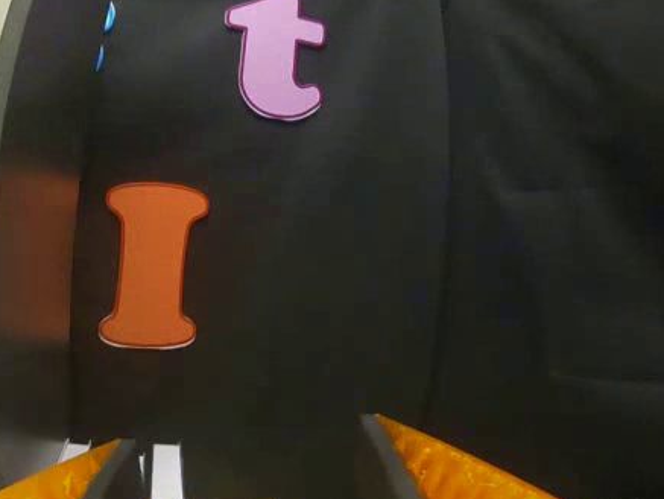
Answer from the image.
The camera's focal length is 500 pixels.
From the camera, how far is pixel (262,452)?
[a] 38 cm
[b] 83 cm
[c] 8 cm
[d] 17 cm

b

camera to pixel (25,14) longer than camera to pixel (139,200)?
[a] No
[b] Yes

a

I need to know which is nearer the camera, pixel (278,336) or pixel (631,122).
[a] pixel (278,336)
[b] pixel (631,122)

b

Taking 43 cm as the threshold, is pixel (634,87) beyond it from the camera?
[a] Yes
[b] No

a

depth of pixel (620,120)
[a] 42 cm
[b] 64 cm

b

